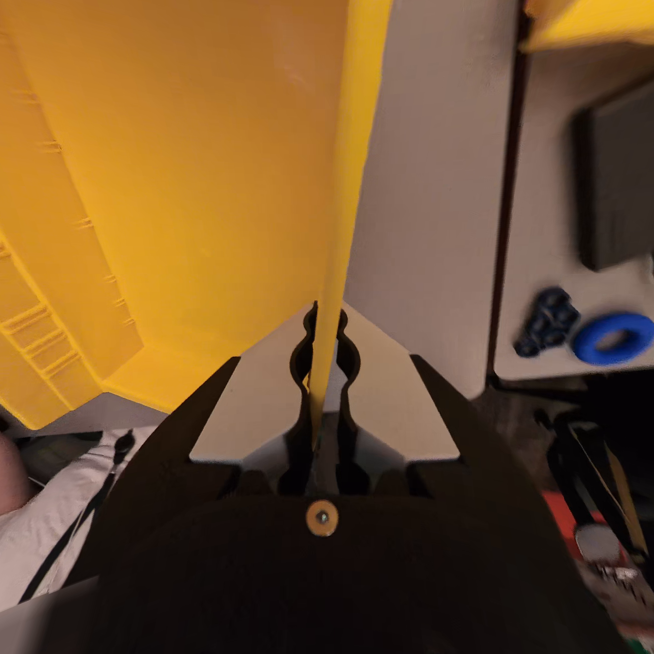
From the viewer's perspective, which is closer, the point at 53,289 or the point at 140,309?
the point at 53,289

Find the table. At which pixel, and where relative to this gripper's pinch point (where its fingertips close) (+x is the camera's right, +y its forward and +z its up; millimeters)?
(424,212), offset (78, 61, 76)

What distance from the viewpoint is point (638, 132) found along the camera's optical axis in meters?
0.182

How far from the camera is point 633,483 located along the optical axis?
0.675m

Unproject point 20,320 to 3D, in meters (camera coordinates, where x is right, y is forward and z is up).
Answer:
(-0.194, 0.174, 0.004)

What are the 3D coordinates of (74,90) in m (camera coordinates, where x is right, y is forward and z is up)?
(-0.126, 0.137, 0.118)

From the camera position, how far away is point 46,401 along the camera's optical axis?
206mm

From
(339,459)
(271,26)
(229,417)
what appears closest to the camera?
(229,417)

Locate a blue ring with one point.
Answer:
[612, 339]

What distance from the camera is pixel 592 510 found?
2.535 ft

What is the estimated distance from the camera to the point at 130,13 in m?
0.114

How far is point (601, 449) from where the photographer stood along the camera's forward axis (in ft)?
2.424

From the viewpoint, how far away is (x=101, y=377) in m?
0.238

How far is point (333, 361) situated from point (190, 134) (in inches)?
9.37

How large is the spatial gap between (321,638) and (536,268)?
0.322m

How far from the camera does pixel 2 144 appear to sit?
0.461 feet

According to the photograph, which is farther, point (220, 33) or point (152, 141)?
point (152, 141)

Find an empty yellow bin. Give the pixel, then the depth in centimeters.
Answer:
(184, 177), 15.0 centimeters

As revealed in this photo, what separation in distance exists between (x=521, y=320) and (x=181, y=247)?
336 millimetres

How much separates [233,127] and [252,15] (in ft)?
0.126
